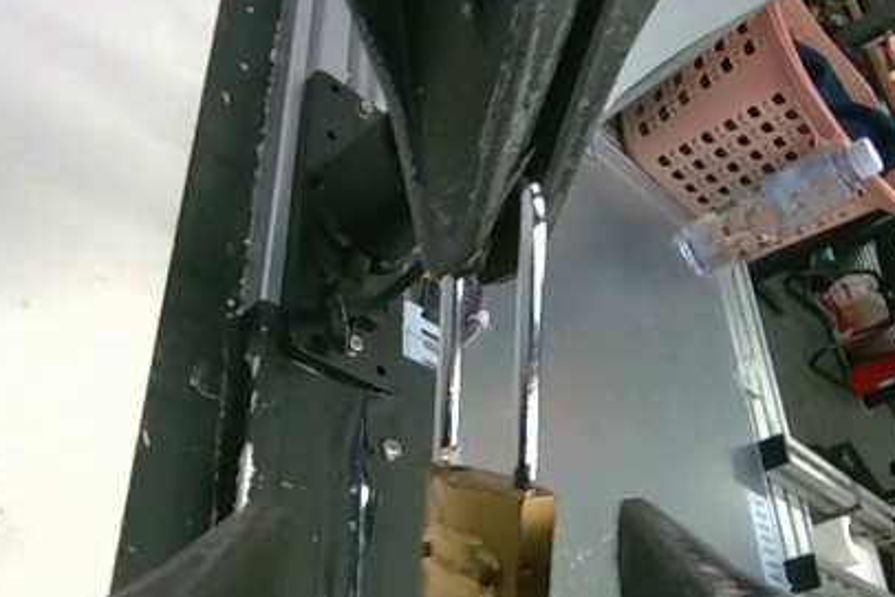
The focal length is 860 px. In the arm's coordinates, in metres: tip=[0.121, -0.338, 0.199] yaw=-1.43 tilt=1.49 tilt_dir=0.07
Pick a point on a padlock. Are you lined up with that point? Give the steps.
Padlock: at (490, 562)
Going straight down, the gripper lands at: (447, 510)
Gap right in the image ≈ -0.003 m
Gap up in the image ≈ -0.015 m
Image right, in the arm's axes = (cos(yaw), sin(yaw)) = (cos(-1.43), sin(-1.43)) = (0.140, -0.990)
Image up, in the arm's axes = (-sin(yaw), cos(yaw)) = (0.990, 0.140)
Move = gap right * image right + gap up * image up = -0.003 * (0.140, -0.990) + (-0.015) * (0.990, 0.140) = (-0.015, 0.001) m
New position = tip + move = (0.121, -0.338) + (-0.015, 0.001) = (0.106, -0.337) m
Length of the move = sqrt((-0.015)^2 + 0.001^2) = 0.015 m
Lined up (within 0.02 m)? 0.015 < 0.02, so yes
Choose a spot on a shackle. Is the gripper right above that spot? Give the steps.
Shackle: at (525, 313)
Going straight down, the gripper lands at: (447, 510)
Gap right in the image ≈ -0.011 m (measured parallel to the ground, though from here the point appears right of the landing spot)
Gap up in the image ≈ 0.019 m
Image right, in the arm's axes = (cos(yaw), sin(yaw)) = (cos(-1.43), sin(-1.43)) = (0.140, -0.990)
Image up, in the arm's axes = (-sin(yaw), cos(yaw)) = (0.990, 0.140)
Move = gap right * image right + gap up * image up = -0.011 * (0.140, -0.990) + 0.019 * (0.990, 0.140) = (0.017, 0.014) m
New position = tip + move = (0.121, -0.338) + (0.017, 0.014) = (0.138, -0.324) m
Length of the move = sqrt(0.017^2 + 0.014^2) = 0.022 m
Lined up (within 0.02 m)? 0.022 >= 0.02, so no
